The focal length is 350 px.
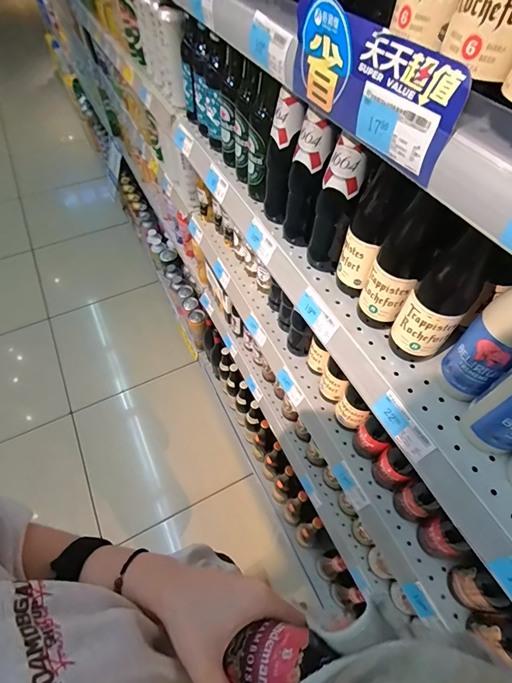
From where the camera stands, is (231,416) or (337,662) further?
(231,416)

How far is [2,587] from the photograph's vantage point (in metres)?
0.206

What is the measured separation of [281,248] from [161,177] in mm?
938

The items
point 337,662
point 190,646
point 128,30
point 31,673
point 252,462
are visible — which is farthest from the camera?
point 252,462

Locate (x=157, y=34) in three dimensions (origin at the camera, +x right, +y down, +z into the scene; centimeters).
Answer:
(-21.1, -65.6, 78.1)

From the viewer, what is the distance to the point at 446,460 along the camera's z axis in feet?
1.200

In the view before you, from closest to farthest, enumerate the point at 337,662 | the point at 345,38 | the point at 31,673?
the point at 31,673, the point at 337,662, the point at 345,38

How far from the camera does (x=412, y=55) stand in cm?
24.6

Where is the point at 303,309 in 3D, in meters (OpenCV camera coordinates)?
(0.071, -0.046, 0.525)

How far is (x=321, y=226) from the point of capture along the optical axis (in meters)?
0.491

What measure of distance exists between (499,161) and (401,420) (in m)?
0.275

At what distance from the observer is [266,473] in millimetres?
1167

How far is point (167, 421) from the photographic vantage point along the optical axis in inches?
66.52

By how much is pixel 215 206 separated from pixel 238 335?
39.1 centimetres

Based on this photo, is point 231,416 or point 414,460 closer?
point 414,460

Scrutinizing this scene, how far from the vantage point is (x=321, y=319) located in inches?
19.69

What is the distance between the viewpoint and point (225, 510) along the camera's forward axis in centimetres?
136.3

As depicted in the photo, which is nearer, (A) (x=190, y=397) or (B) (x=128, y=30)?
(B) (x=128, y=30)

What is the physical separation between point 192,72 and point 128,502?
5.456ft

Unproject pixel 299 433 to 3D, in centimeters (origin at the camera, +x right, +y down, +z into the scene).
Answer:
(11.5, 24.5, 91.4)

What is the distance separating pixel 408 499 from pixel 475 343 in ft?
0.958

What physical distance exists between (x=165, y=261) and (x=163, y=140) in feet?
2.071

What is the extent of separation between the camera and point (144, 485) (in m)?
1.657
